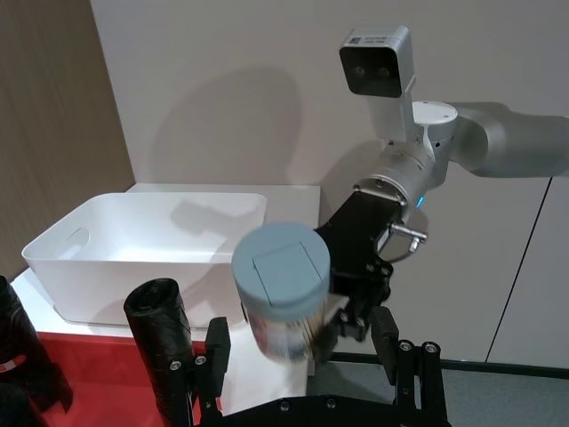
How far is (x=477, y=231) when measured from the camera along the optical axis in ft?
2.875

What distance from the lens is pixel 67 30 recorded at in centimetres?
67.4

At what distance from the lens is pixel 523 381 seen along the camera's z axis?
1.069 meters

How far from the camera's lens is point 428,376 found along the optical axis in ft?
0.472

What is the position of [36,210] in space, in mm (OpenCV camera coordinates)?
(-446, 2, 620)

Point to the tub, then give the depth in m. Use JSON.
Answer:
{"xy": [280, 294], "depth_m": 0.166}

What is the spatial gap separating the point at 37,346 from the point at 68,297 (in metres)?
0.121

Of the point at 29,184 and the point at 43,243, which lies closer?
the point at 43,243

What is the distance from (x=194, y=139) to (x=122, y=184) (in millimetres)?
218

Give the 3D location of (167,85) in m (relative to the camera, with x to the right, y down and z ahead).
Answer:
(-0.271, -0.282, 0.796)

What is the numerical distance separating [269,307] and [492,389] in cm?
118.7

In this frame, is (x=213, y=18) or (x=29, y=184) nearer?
(x=29, y=184)

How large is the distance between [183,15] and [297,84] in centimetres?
27.4

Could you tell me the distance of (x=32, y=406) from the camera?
0.216 metres

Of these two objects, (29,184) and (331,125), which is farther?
(331,125)

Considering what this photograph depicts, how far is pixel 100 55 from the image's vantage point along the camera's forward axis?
772 mm

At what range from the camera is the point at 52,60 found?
0.643 meters

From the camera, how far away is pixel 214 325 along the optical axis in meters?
0.174
